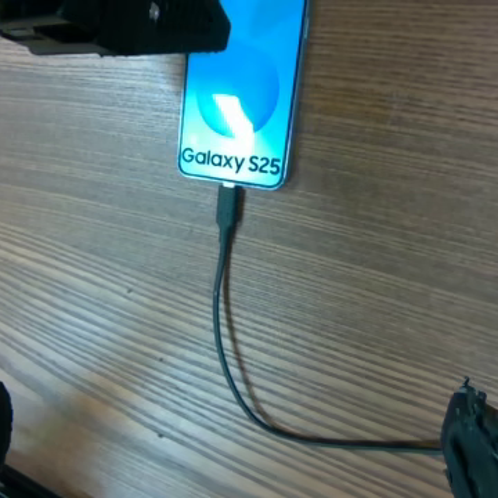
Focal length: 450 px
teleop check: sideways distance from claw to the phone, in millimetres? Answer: 7 millimetres to the right
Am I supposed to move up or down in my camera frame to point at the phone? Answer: up
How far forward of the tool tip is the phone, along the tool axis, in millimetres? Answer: roughly 192 millimetres
